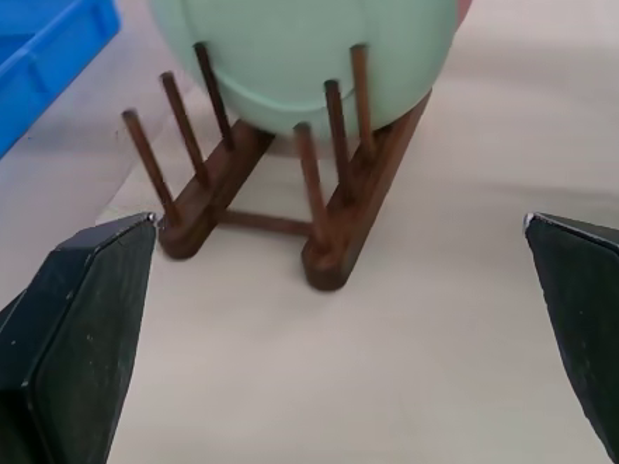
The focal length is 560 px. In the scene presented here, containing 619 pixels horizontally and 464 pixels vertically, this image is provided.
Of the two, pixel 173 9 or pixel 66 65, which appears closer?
pixel 173 9

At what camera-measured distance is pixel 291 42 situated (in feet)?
1.00

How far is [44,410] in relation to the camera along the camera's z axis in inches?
2.42

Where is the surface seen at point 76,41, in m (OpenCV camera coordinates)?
(-0.233, -0.191, 0.539)

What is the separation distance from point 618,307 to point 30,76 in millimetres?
516

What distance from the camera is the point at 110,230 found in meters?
0.09

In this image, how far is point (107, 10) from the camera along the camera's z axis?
1.923ft

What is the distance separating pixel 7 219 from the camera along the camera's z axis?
0.39 m

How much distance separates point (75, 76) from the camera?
0.54 meters

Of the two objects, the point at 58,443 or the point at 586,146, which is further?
the point at 586,146

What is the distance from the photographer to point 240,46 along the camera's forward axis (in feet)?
1.05

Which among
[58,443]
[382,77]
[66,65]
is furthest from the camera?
[66,65]

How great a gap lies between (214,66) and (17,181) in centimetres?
19.6

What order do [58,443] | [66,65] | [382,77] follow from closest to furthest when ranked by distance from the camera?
[58,443] < [382,77] < [66,65]

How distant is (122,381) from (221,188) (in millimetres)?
271

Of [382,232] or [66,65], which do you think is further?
[66,65]

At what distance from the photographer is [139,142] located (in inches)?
11.73

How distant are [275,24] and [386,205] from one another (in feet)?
0.40

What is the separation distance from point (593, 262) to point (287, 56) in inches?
10.21

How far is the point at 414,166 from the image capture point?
13.91 inches

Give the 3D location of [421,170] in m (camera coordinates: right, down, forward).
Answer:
(0.070, -0.039, 0.349)

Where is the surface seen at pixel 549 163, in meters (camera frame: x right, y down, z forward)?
(0.145, -0.042, 0.336)

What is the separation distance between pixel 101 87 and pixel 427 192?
342 mm
